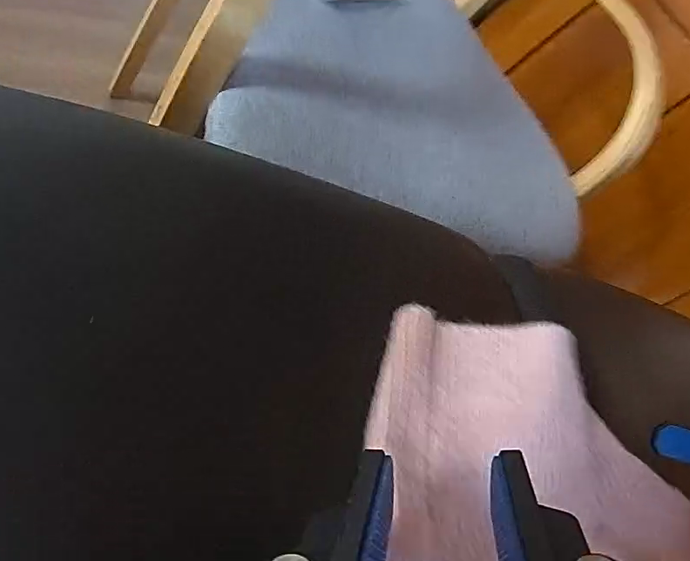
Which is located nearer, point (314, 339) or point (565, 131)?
point (314, 339)

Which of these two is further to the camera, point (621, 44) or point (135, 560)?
point (621, 44)

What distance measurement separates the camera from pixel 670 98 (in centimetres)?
101.8

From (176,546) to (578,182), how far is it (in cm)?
65.3

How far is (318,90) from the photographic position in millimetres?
417

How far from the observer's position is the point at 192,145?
203mm

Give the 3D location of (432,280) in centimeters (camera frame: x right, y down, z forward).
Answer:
(4.0, 0.0, 24.6)

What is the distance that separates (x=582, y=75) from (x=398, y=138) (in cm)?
103.6

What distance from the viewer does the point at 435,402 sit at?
19.5 cm

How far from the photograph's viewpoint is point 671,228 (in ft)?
3.34

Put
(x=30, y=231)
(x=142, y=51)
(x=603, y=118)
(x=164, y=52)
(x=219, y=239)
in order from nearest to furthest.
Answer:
(x=30, y=231), (x=219, y=239), (x=142, y=51), (x=164, y=52), (x=603, y=118)

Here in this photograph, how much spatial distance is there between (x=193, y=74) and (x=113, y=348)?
277mm

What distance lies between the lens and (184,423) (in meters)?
0.15

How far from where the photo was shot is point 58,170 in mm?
161

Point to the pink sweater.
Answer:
(478,411)

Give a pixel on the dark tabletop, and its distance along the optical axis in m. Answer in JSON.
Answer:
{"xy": [60, 254], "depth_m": 0.151}

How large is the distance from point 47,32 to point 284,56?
31.30 inches

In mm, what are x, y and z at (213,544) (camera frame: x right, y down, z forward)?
(-40, 73, 136)

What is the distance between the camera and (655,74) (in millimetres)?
559
